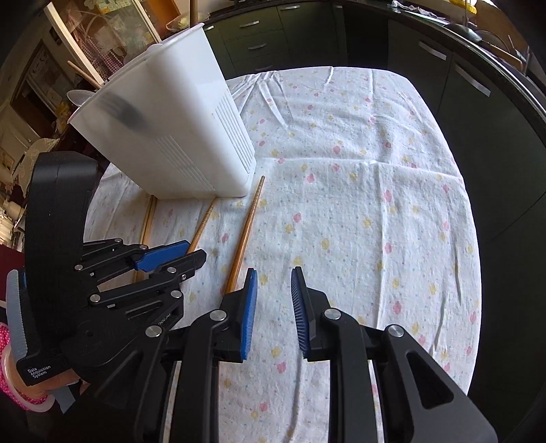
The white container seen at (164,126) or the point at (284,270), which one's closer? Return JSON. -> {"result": "white container seen at (164,126)"}
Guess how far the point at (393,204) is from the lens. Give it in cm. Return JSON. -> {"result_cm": 16.9}
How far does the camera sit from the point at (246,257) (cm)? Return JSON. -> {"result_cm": 18.2}
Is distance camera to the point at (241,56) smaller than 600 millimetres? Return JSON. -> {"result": false}
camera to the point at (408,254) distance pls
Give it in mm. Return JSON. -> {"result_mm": 147}
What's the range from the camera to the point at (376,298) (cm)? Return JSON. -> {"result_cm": 14.1}
